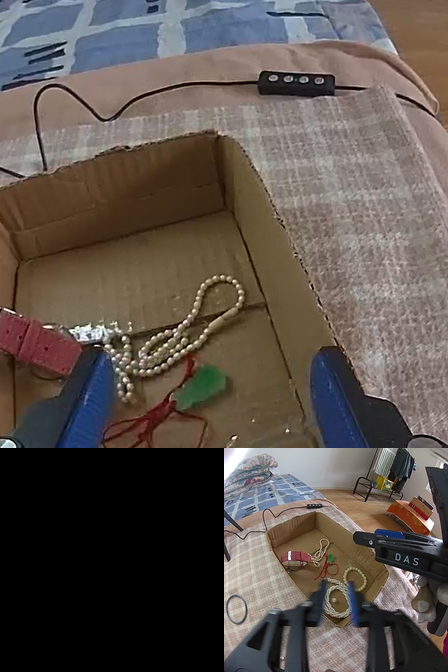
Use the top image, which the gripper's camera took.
### What's the 3D distance the cardboard box at (136, 215) to the green pendant at (202, 387)?
0.124 metres

### 0.2 metres — is the cardboard box at (136, 215) closer than that to the camera?
No

### How much distance separates the camera from the green pendant at (202, 387)?
I'd say 0.236 metres.

### Would you say the point at (234, 432) lies more than 0.39 metres from where the camera is?
No

### Roughly how far is the point at (234, 432) from the point at (346, 36) in the actual scene?
I get 0.460 metres.

### Check whether the distance from the camera to the point at (346, 36) is below 0.3 metres.
No

### What's nearer the camera in this picture, the point at (84, 121) or the point at (334, 166)?
Pretty sure it's the point at (334, 166).

